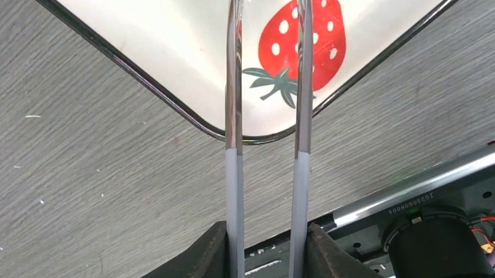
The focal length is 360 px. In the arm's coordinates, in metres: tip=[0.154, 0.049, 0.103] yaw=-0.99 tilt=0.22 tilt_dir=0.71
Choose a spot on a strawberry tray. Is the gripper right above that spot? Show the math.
Strawberry tray: pixel (154, 26)
Spot straight below the gripper: (271, 135)
Offset right in the image ≈ -0.061 m
Offset up in the image ≈ 0.059 m
Image right, in the arm's axes = (cos(yaw), sin(yaw)) = (cos(-0.99), sin(-0.99)) = (0.549, -0.836)
Image up, in the arm's axes = (-sin(yaw), cos(yaw)) = (0.836, 0.549)
Move = offset right × image right + offset up × image up = -0.061 × (0.549, -0.836) + 0.059 × (0.836, 0.549) = (0.016, 0.083) m
New position = tip + move = (0.154, 0.049) + (0.016, 0.083) = (0.170, 0.132) m
Length of the move = √(0.016² + 0.083²) = 0.085 m
Lined up (within 0.02 m)? 0.085 ≥ 0.02, so no
